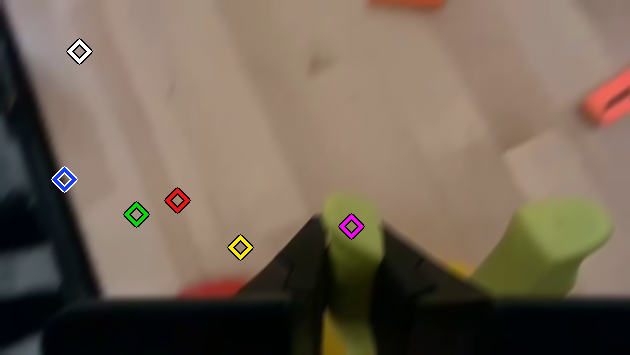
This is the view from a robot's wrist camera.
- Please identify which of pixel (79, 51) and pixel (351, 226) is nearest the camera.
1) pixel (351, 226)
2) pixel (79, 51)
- 1)
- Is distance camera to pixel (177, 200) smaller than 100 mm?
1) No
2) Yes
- 1)
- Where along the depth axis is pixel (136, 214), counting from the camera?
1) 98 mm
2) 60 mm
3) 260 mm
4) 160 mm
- 3)
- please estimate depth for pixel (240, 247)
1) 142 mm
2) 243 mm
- 2)
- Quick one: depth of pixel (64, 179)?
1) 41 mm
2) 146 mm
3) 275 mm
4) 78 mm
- 3)
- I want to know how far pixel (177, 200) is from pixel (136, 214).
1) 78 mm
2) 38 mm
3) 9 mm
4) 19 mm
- 2)
